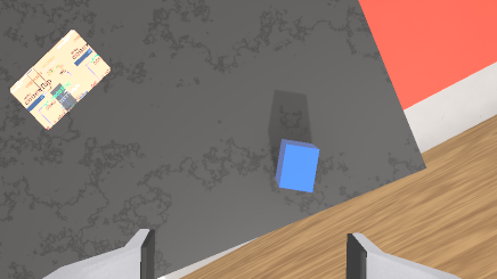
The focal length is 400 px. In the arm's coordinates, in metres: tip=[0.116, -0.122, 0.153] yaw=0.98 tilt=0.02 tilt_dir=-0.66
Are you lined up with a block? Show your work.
Block: at (296, 165)
Spot straight below the gripper: (237, 148)
Error right in the picture ≈ 0.053 m
Error up in the picture ≈ -0.009 m
Picture right, in the arm's axes = (cos(yaw), sin(yaw)) = (cos(0.98), sin(0.98)) = (0.557, 0.830)
Picture up, in the arm's axes = (-sin(yaw), cos(yaw)) = (-0.830, 0.557)
Move = error right · picture right + error up · picture up = 0.053 · (0.557, 0.830) + (-0.009) · (-0.830, 0.557) = (0.037, 0.039) m
Target = tip + move = (0.116, -0.122) + (0.037, 0.039) = (0.153, -0.083) m
Distance to move = √(0.037² + 0.039²) = 0.054 m
Lined up (within 0.02 m)? 0.054 ≥ 0.02, so no
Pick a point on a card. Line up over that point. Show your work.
Card: at (59, 79)
Spot straight below the gripper: (237, 148)
Error right in the picture ≈ -0.171 m
Error up in the picture ≈ 0.065 m
Picture right, in the arm's axes = (cos(yaw), sin(yaw)) = (cos(0.98), sin(0.98)) = (0.557, 0.830)
Picture up, in the arm's axes = (-sin(yaw), cos(yaw)) = (-0.830, 0.557)
Move = error right · picture right + error up · picture up = -0.171 · (0.557, 0.830) + 0.065 · (-0.830, 0.557) = (-0.149, -0.106) m
Target = tip + move = (0.116, -0.122) + (-0.149, -0.106) = (-0.033, -0.228) m
Distance to move = √((-0.149)² + (-0.106)²) = 0.183 m
Already lined up (within 0.02 m)? 0.183 ≥ 0.02, so no
